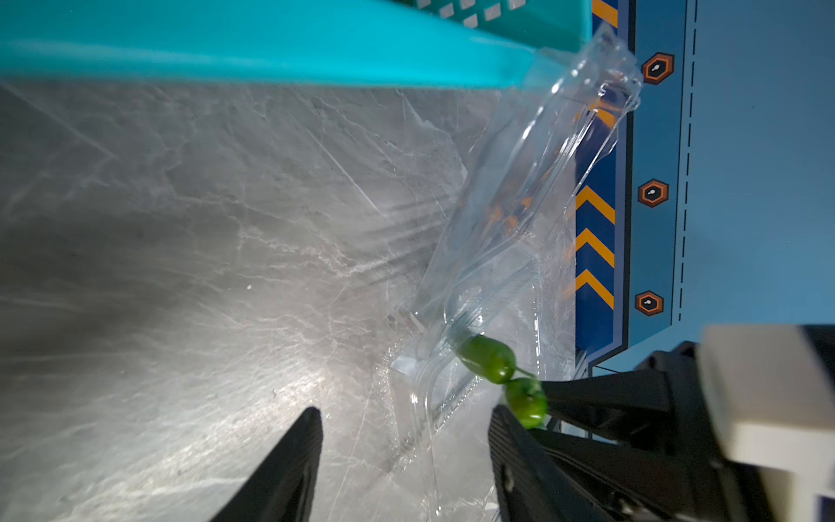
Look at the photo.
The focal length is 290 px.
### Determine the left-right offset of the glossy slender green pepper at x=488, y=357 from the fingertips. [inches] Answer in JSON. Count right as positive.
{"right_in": 2.0}

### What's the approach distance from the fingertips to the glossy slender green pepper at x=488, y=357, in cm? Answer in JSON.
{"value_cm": 7.9}

